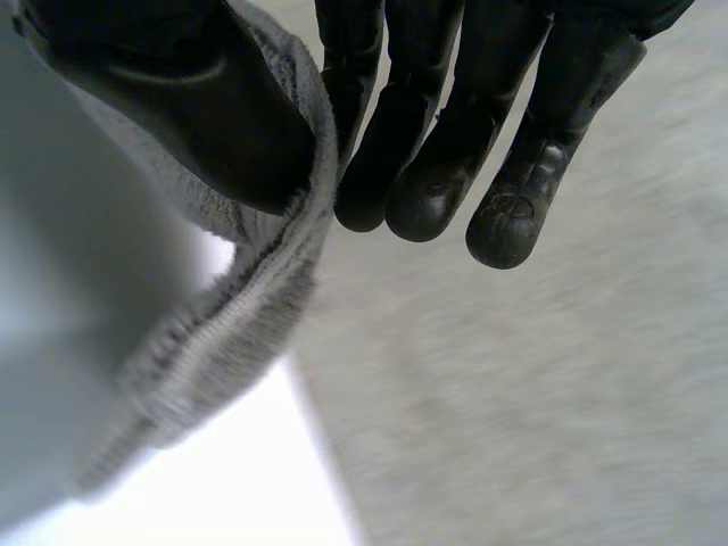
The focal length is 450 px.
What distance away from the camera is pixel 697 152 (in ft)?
1.715

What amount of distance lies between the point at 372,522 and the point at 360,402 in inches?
6.37

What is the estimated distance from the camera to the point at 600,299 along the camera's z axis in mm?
543

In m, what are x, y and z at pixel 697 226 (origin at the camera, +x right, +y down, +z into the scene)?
(0.396, -0.050, 0.520)

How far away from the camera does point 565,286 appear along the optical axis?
55.4 cm

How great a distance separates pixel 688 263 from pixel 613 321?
0.352 ft

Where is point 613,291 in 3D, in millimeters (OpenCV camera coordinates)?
(308, 27, 540)

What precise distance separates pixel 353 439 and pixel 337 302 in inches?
7.45

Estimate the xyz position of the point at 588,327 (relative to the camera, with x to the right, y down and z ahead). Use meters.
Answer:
(0.280, 0.071, 0.546)

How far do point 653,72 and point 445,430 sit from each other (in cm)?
51.3

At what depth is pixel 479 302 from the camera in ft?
1.897

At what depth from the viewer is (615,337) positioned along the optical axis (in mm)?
538

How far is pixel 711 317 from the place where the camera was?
514 mm

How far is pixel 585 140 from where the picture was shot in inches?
21.80

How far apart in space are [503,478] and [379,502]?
167 mm

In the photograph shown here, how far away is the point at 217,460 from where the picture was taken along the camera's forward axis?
0.385 meters

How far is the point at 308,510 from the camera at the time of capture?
491 millimetres

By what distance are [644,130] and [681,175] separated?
0.069 metres
